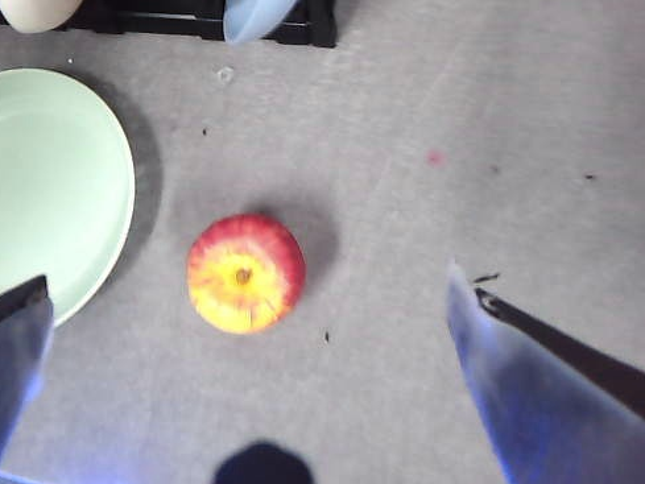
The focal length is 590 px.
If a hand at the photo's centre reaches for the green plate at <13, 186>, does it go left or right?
Left.

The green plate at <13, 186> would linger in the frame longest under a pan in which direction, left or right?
Left.

